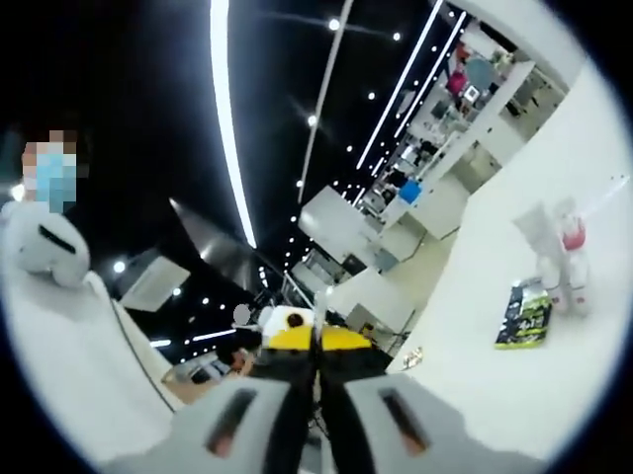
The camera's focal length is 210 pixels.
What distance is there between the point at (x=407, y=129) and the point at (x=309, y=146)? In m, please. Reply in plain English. The distance is about 3.77 meters.
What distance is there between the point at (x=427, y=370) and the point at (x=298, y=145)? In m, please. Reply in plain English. The distance is about 3.51 meters.
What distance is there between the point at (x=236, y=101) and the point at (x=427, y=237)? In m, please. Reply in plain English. The distance is about 3.63 meters.
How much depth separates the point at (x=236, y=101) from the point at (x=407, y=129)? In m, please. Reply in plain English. Just about 3.47 meters.
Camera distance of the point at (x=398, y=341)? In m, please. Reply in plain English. 1.78 meters from the camera.
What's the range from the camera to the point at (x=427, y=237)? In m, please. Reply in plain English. Close to 3.41 meters.
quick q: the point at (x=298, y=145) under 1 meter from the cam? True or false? false
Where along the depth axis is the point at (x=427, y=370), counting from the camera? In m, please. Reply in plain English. The camera is 0.35 meters from the point at (x=427, y=370).
